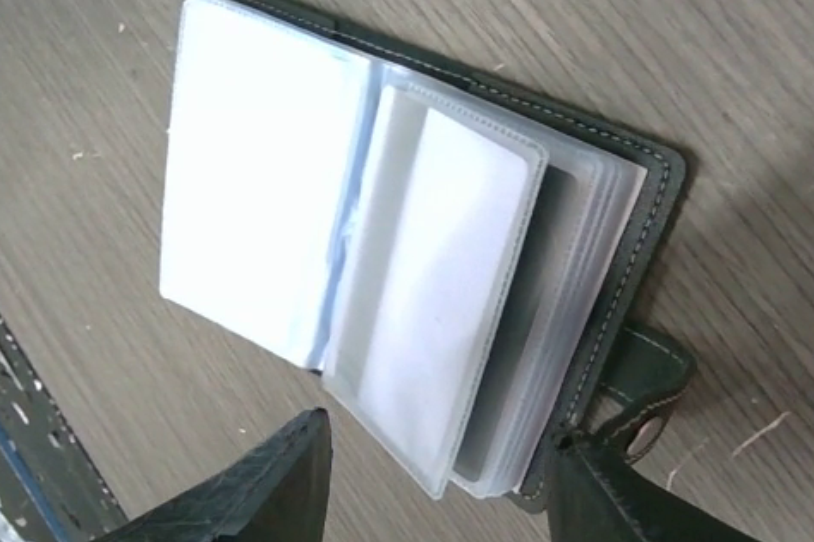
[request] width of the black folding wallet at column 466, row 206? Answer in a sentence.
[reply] The black folding wallet at column 466, row 206 is roughly 9.8 cm across.
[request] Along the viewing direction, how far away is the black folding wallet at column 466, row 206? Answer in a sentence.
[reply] In camera coordinates, the black folding wallet at column 466, row 206 has a depth of 16.7 cm.
